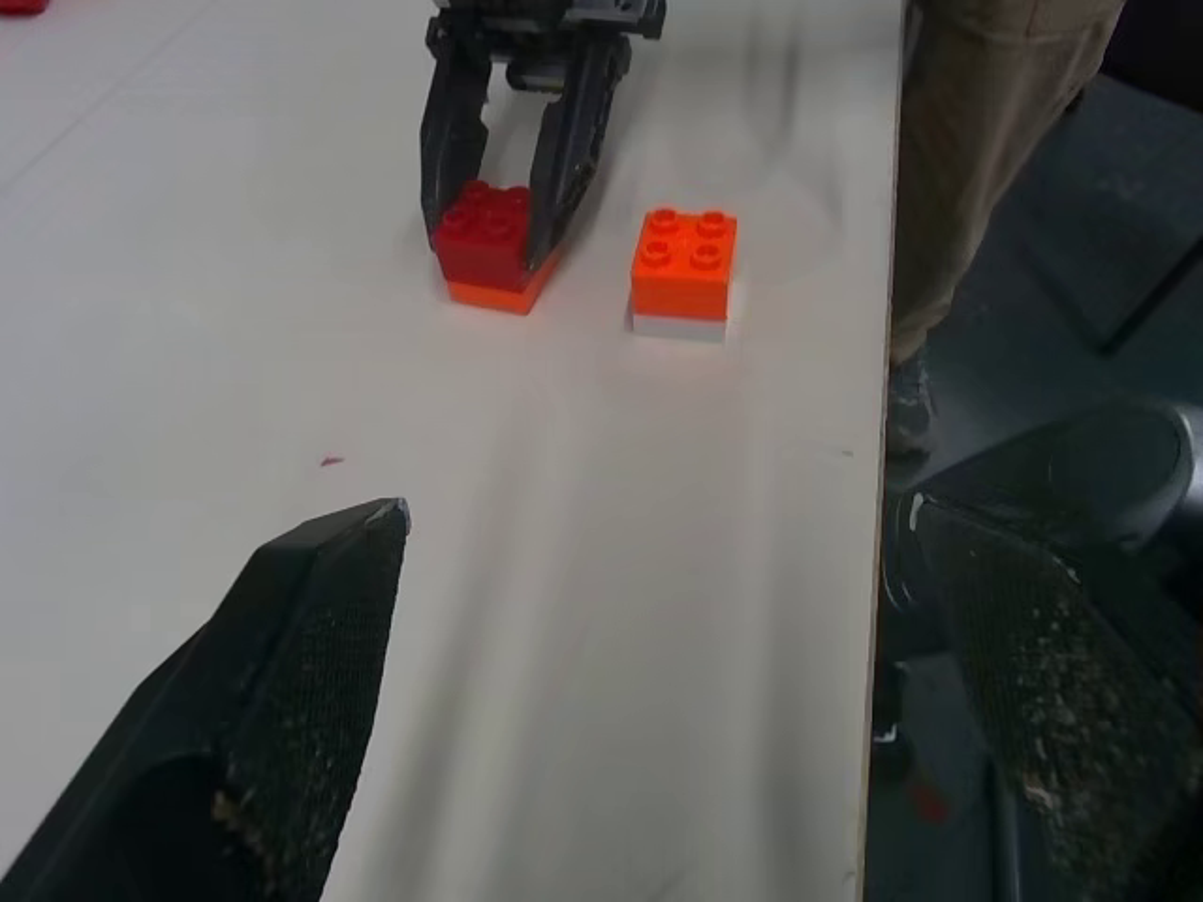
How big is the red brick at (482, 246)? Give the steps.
True span ≈ 3.6 cm
Edge pixels: (482, 183), (482, 286)
Apparent span = 286 − 183 = 103 px
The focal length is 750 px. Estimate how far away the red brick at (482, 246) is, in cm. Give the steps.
Distance = focal length × true span / apparent span = 750 × 3.6 / 103 = 26.2 cm
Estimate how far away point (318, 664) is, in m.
0.072
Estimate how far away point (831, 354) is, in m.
0.240
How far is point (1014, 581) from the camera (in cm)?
7.9
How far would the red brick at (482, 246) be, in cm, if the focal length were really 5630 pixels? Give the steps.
Distance = focal length × true span / apparent span = 5630 × 3.6 / 103 = 196.8 cm
